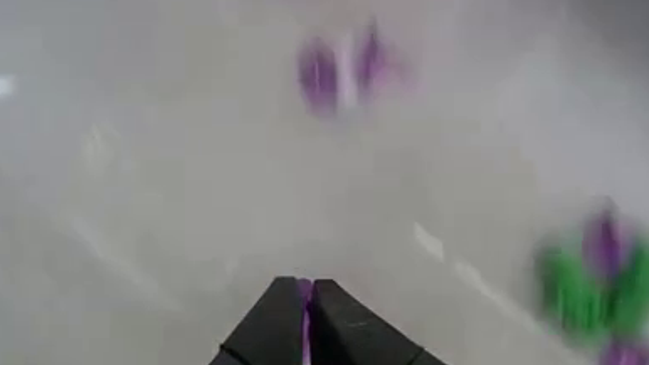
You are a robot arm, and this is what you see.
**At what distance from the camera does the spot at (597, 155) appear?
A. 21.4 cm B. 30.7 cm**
A

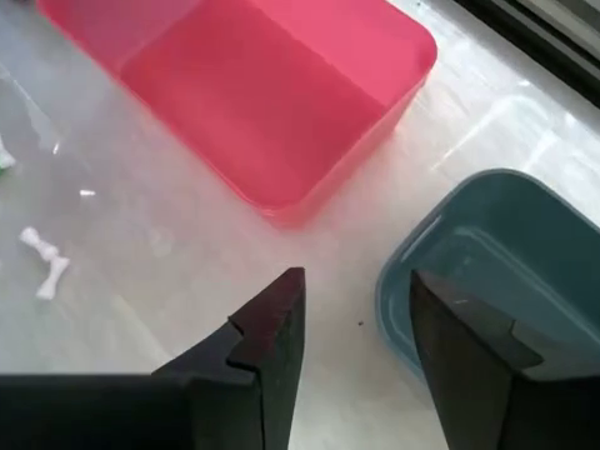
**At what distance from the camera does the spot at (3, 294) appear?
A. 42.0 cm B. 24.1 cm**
B

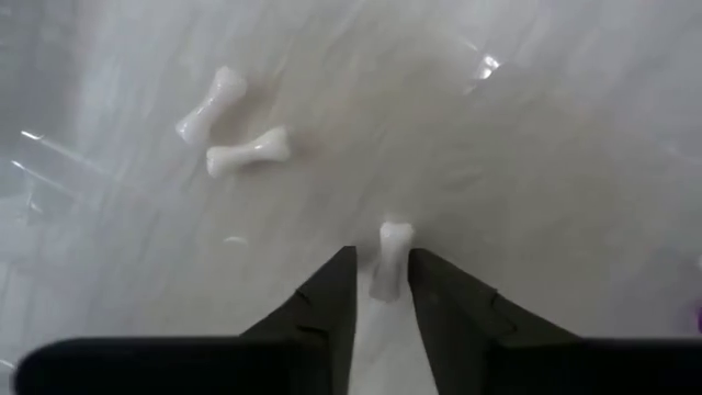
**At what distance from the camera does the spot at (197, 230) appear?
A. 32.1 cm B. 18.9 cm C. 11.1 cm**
C

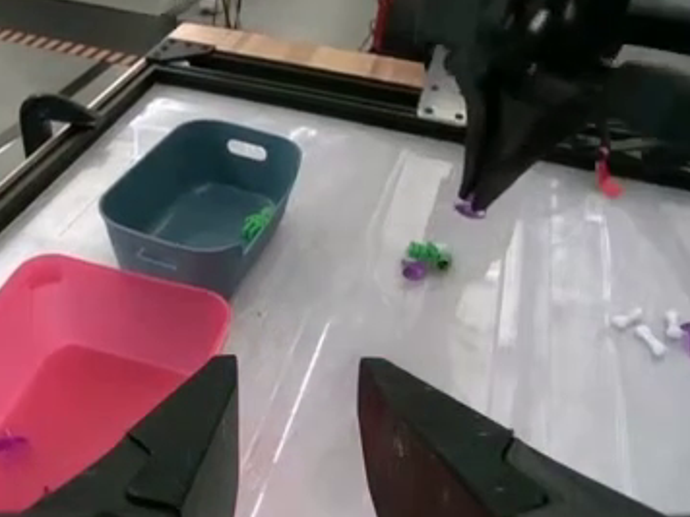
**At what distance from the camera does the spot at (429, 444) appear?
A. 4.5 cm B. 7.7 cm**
B

